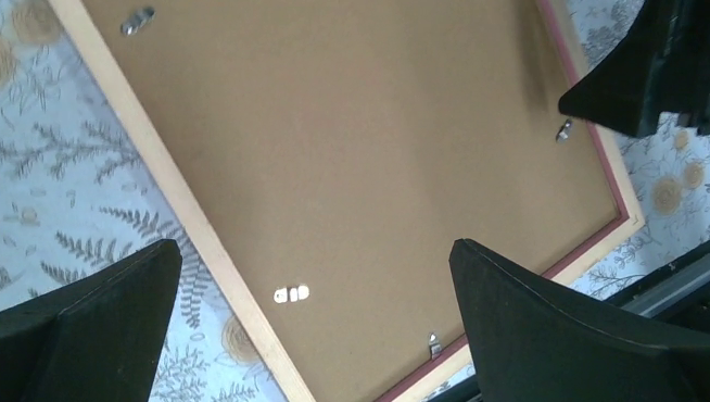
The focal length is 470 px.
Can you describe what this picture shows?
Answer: A brown board in a pale wooden frame with small metal clips lies on a white cloth with a plant pattern, with black gripper fingers reaching in from the edges.
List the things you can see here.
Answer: Wooden frame, brown backing board, metal clips, patterned cloth, black gripper fingers
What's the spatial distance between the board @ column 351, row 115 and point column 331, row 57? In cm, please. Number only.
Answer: 4
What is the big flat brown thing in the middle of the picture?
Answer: The backing board of a frame
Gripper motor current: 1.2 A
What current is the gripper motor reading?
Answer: The gripper motor current reads 1.2 A.
